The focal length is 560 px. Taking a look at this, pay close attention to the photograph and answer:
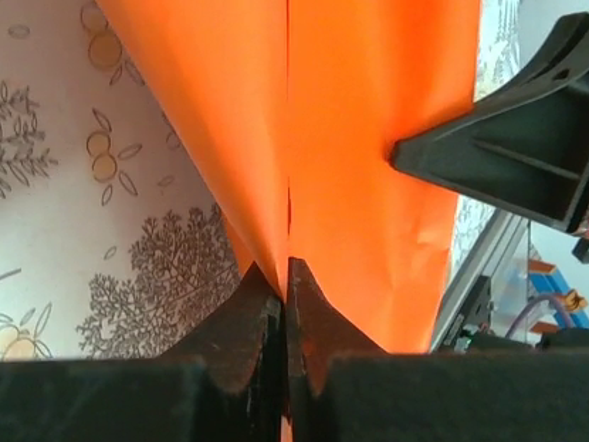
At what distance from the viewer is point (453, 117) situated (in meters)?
0.249

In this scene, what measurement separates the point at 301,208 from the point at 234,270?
0.148ft

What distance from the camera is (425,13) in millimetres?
229

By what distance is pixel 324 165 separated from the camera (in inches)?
8.75

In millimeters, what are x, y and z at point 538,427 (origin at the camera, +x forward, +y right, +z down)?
(32, 14, 12)

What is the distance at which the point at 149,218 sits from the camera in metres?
0.196

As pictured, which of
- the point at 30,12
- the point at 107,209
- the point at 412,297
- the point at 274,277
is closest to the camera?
the point at 274,277

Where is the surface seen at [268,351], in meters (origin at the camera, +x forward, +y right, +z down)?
(0.083, -0.004, 0.019)

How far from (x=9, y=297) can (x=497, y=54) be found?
0.499 meters

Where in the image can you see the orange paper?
(200, 39)

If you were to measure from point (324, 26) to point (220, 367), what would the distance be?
0.533 feet

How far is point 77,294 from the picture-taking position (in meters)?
0.176

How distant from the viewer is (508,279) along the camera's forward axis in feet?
2.313

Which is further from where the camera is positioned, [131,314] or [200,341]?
[131,314]

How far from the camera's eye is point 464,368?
0.034m

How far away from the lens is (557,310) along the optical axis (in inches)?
31.94

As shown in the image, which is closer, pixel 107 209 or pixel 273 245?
pixel 273 245

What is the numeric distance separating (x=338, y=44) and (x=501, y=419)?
0.198 m
